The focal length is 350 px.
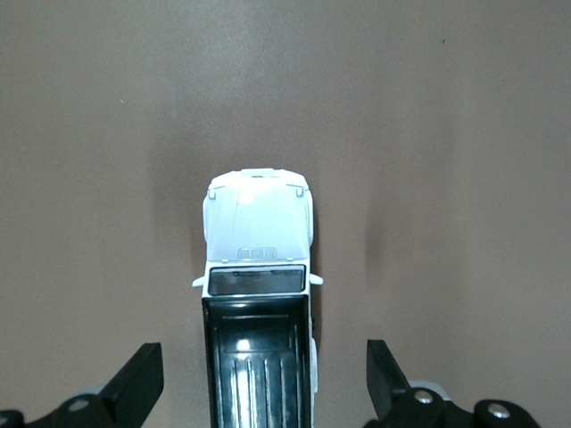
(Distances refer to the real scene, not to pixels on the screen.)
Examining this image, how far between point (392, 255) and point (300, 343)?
7.5 centimetres

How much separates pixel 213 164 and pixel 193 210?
0.027 meters

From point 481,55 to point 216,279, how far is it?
0.171 m

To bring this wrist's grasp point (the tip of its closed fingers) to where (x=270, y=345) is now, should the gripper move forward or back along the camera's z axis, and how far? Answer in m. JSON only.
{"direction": "back", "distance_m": 0.022}

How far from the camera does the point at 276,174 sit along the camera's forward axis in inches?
6.59

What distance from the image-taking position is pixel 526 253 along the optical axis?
188mm

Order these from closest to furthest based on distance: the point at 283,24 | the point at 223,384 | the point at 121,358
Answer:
1. the point at 223,384
2. the point at 283,24
3. the point at 121,358

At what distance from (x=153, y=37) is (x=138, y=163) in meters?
0.063

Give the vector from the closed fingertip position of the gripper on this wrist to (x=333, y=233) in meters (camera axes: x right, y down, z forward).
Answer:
(0.034, -0.054, 0.021)

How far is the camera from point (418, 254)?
0.187 m

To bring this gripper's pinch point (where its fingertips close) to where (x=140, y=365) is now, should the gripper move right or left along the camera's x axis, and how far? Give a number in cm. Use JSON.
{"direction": "left", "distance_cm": 4.6}

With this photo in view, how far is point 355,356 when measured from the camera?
0.194m

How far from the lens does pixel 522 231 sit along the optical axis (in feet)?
0.611

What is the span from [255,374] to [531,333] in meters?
0.159

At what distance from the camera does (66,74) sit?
17.2cm

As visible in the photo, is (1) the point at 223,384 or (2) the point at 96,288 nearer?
(1) the point at 223,384

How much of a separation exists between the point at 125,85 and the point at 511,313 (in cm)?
24.1

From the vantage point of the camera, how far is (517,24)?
0.566 ft

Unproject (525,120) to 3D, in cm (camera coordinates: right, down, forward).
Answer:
(12.4, -5.1, 17.9)

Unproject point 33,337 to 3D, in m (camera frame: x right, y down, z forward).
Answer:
(-0.141, 0.066, 0.189)

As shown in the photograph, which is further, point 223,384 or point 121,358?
point 121,358

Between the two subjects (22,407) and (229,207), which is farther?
(22,407)

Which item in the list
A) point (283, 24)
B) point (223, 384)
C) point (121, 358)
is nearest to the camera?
point (223, 384)

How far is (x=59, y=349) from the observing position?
0.191 metres

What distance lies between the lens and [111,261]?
0.185 metres

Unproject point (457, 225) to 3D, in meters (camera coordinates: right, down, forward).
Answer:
(0.091, 0.004, 0.185)

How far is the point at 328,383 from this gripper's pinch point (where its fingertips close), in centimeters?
5.6
